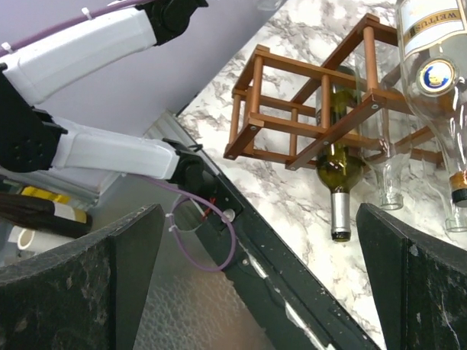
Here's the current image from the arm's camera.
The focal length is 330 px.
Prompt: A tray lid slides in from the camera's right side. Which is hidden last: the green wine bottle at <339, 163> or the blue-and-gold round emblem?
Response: the green wine bottle

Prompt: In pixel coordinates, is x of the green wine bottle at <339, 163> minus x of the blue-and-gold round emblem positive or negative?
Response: negative

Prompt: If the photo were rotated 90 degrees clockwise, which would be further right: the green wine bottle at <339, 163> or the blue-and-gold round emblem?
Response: the blue-and-gold round emblem

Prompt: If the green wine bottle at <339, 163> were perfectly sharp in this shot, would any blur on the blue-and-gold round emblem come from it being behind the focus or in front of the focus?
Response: in front of the focus

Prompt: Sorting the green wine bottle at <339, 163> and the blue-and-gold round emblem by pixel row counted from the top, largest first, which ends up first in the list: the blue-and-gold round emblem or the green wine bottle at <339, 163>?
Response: the green wine bottle

